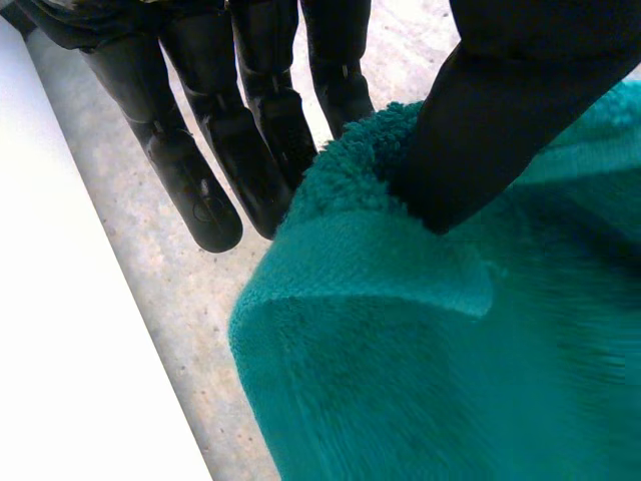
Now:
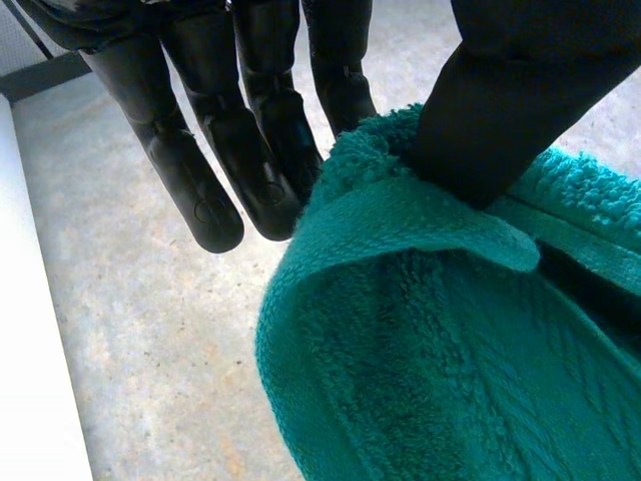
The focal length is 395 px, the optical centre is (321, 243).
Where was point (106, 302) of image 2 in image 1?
[151, 207]
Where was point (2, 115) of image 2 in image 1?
[15, 46]
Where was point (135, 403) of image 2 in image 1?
[198, 300]
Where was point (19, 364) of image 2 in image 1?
[71, 265]
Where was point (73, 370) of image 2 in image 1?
[130, 278]
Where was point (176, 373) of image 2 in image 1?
[236, 264]
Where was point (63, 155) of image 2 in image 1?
[83, 76]
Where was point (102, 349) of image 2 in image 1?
[155, 253]
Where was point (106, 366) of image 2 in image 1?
[162, 268]
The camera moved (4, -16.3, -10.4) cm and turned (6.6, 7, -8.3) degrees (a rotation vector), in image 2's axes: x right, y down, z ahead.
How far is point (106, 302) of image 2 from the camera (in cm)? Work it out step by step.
Same point in image 1: (151, 207)
Lens distortion: small
With the camera's turn undone = (151, 207) rotated by (-6.6, -7, 8.3) degrees = (96, 223)
Parallax in y = 223 − 302 = -79 px
Pixels from centre = 223 − 243 = -20 px
Depth = (focal length × move down − pixels from centre × move ahead) / parallax = (395 × (-16.3) − (-20) × (-10.4)) / (-79) = (-6438.5 − 208) / (-79) = -6646.5 / (-79) = 84.1 cm
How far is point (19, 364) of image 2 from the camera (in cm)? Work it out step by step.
Same point in image 1: (71, 265)
Lens distortion: small
With the camera's turn undone = (71, 265) rotated by (-6.6, -7, 8.3) degrees = (-9, 271)
Parallax in y = 271 − 364 = -93 px
Pixels from centre = 271 − 243 = 28 px
Depth = (focal length × move down − pixels from centre × move ahead) / parallax = (395 × (-16.3) − 28 × (-10.4)) / (-93) = (-6438.5 − (-291.2)) / (-93) = -6147.3 / (-93) = 66.1 cm
